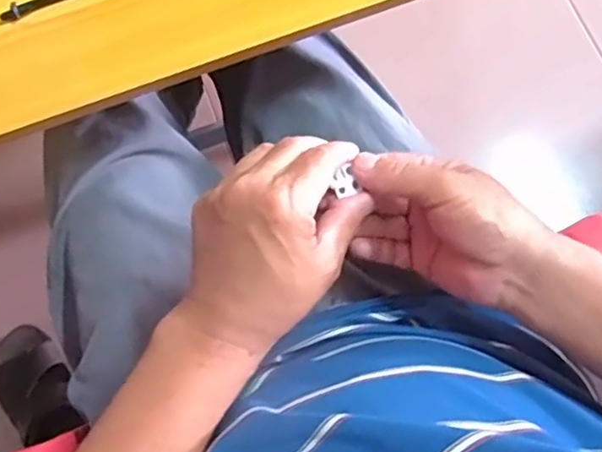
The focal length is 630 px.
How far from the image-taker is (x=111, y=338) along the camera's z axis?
0.46 meters

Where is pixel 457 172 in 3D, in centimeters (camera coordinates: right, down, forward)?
(9.1, -3.1, 36.4)

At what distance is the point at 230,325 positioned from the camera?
13.25 inches

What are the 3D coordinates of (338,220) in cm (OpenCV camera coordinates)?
(2.3, -0.4, 37.1)

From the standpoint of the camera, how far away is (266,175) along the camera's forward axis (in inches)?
13.50

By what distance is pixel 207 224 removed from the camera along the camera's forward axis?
352mm

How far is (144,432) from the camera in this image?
1.071ft

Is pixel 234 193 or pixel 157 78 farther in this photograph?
pixel 157 78

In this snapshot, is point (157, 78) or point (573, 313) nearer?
point (573, 313)

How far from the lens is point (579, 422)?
0.32m

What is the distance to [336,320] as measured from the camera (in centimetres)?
42.4

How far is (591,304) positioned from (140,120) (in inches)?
14.47

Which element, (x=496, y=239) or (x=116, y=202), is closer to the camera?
(x=496, y=239)

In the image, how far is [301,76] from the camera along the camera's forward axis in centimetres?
54.4

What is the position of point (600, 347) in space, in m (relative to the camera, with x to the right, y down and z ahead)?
(0.166, 0.067, 0.348)

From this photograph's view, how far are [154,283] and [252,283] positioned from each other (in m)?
0.16

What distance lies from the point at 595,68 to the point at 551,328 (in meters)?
0.77

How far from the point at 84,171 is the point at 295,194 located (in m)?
0.24

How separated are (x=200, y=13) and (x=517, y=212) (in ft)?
0.94

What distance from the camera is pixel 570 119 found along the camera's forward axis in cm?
104.3

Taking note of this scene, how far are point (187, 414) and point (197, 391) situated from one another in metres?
0.01
